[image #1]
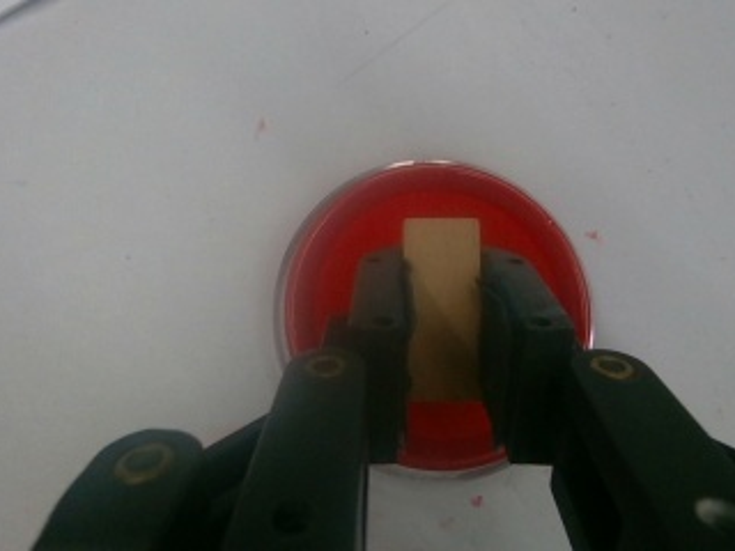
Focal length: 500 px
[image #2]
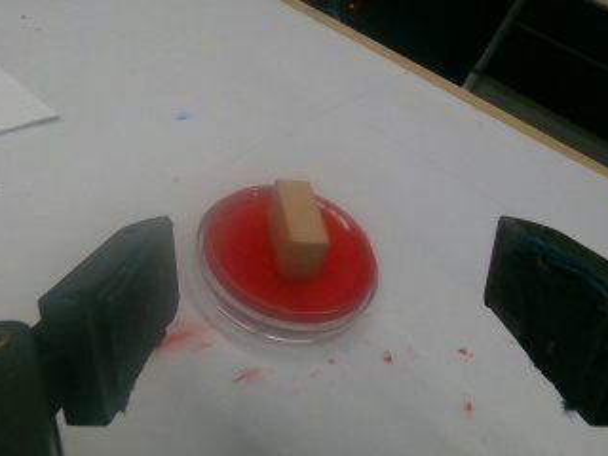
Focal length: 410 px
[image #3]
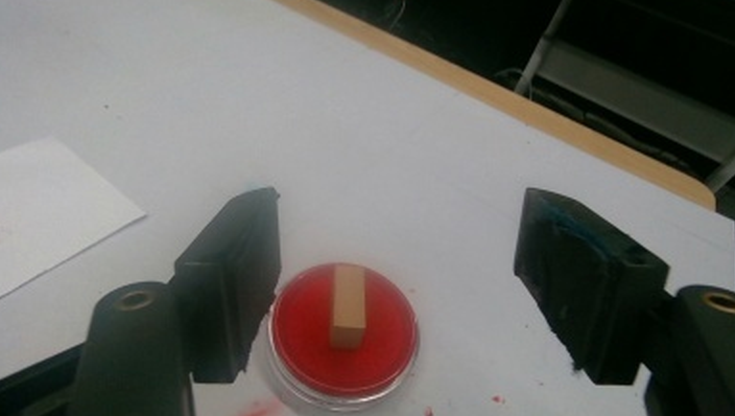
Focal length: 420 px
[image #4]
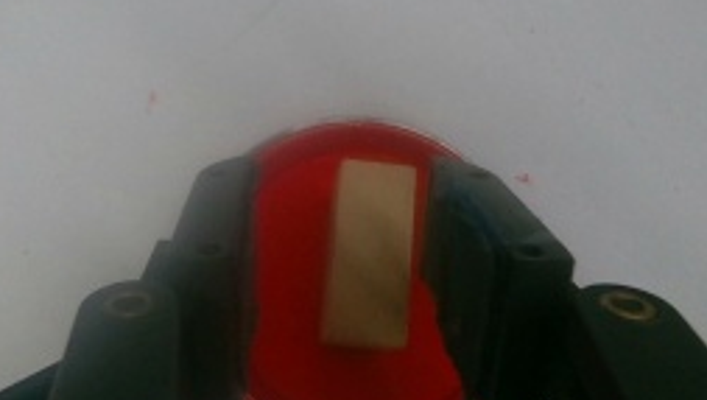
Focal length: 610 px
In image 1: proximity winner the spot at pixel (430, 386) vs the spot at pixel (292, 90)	the spot at pixel (430, 386)
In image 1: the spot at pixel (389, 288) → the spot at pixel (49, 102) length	116 mm
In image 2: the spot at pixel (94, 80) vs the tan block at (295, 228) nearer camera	the tan block at (295, 228)
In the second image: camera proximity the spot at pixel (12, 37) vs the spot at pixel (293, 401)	the spot at pixel (293, 401)
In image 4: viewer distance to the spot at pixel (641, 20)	185 mm
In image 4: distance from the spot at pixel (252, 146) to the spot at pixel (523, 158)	73 mm
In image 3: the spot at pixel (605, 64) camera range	1440 mm
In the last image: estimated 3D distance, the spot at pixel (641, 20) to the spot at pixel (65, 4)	166 mm
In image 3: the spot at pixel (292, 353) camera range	199 mm
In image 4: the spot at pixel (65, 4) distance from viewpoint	161 mm
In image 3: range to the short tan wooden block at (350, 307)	197 mm
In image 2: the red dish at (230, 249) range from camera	164 mm
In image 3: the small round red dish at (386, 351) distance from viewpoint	209 mm
